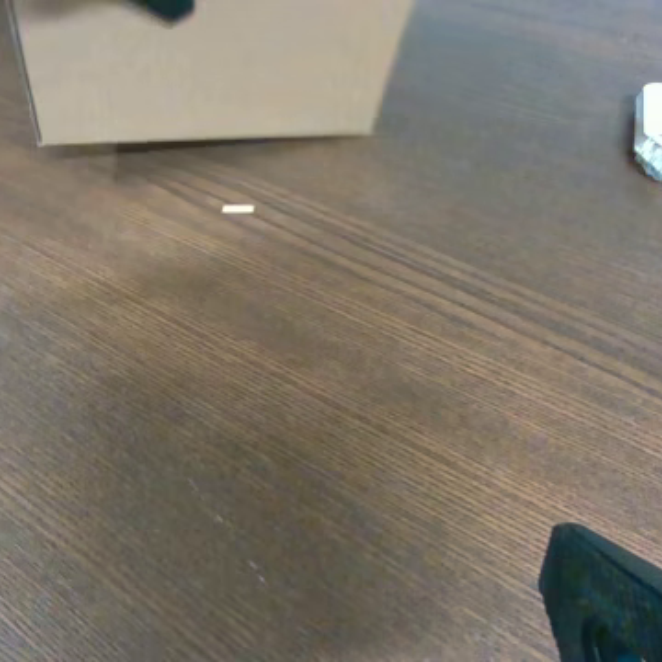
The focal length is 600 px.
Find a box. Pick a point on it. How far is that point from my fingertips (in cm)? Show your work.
Where the fingertips would meet: pixel (258, 548), depth ~ 9.5 cm
Box: pixel (267, 67), depth ~ 31.4 cm
Forward = object depth - fingertip depth = 31.4 - 9.5 = 21.9 cm
Right of the fingertips ~ 0.4 cm
Down from the fingertips ~ -17.3 cm
Total distance = sqrt(forward**2 + right**2 + down**2) = sqrt(21.9**2 + 0.4**2 + (-17.3)**2) = 27.9 cm
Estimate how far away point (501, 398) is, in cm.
24.2
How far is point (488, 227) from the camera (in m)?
0.31
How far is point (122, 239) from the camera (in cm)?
31.3
